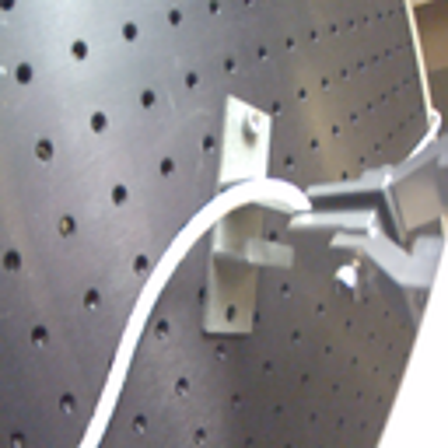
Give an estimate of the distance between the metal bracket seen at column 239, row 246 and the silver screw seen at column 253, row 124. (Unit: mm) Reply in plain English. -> That's roughly 47 mm.
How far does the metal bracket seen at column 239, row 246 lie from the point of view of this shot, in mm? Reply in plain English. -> Approximately 180 mm.
